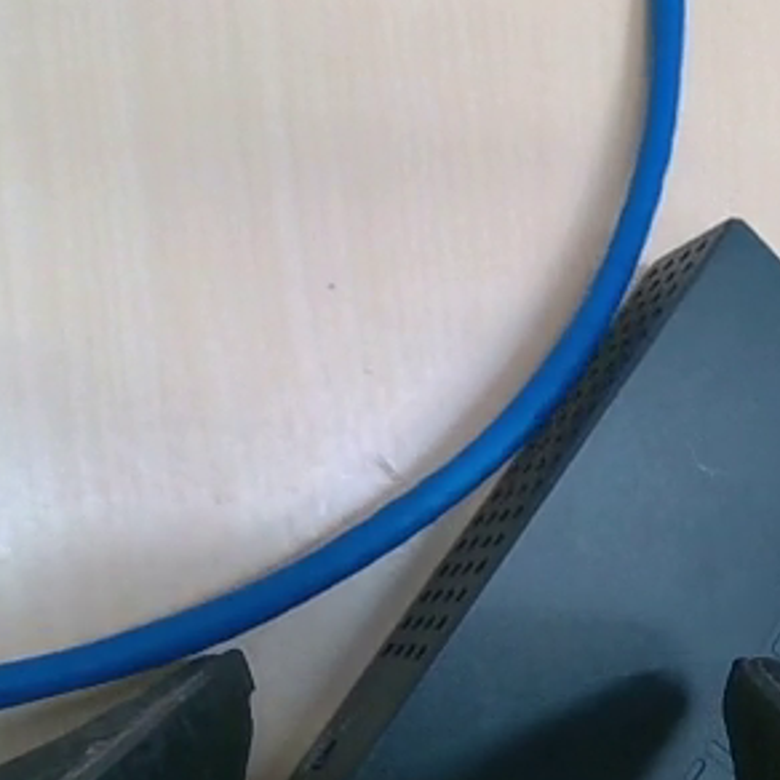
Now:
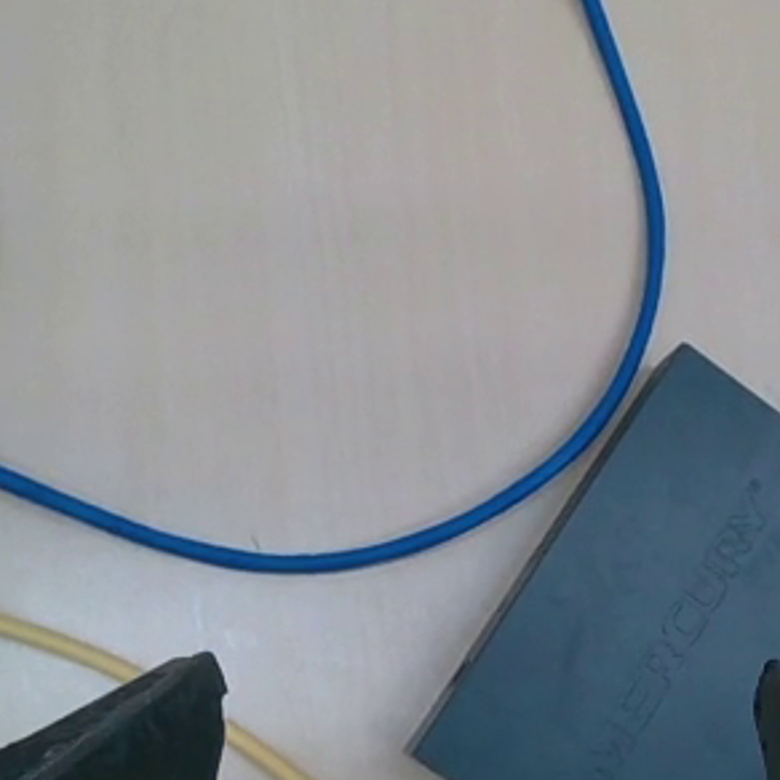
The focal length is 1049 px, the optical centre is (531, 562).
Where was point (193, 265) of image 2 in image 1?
out of view
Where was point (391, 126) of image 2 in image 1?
out of view
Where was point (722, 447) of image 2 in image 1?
out of view
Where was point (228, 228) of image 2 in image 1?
out of view
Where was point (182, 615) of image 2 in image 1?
out of view
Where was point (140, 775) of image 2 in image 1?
on the gripper
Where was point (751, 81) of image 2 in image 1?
out of view
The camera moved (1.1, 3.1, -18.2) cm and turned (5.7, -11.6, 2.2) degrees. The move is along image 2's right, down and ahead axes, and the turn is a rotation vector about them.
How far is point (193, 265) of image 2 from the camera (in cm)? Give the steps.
Same point in image 1: out of view, so can't triangulate
Estimated depth: about 33.2 cm
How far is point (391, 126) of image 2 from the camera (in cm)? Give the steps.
Same point in image 1: out of view, so can't triangulate
Estimated depth: about 35.4 cm
